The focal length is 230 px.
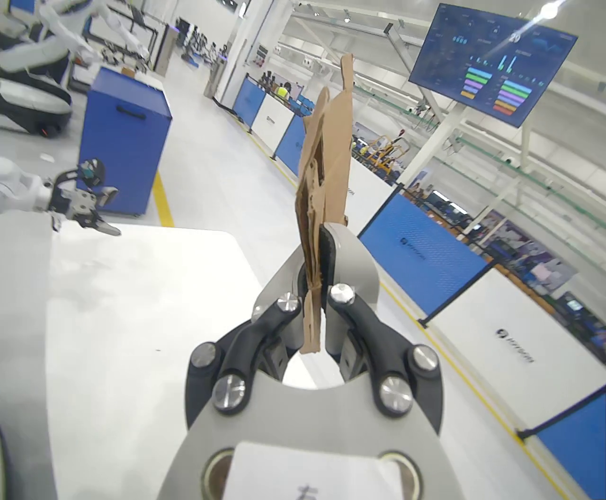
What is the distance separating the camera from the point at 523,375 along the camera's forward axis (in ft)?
7.13

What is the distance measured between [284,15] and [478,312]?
289.40 inches

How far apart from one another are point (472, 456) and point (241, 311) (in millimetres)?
2294

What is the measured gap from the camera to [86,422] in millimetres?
369

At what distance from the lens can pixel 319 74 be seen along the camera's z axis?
5709 mm

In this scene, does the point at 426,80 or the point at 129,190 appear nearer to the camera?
the point at 129,190

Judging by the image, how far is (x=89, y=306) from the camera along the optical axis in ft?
1.72

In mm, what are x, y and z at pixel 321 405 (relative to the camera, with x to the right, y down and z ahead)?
(2, 42, 56)

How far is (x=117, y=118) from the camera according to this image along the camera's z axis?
1.19 m

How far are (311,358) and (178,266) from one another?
1.26 m

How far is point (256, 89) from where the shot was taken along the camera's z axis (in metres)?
5.77

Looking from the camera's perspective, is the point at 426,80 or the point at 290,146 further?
the point at 290,146

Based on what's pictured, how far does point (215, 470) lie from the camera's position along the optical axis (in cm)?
4.5

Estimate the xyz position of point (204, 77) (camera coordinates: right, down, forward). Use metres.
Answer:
(-3.005, -4.483, 6.036)

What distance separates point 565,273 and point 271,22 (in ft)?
26.10

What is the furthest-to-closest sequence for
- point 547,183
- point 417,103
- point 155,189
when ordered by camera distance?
point 417,103 > point 547,183 > point 155,189

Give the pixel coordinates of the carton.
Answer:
(324, 156)

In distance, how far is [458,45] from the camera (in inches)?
110.41
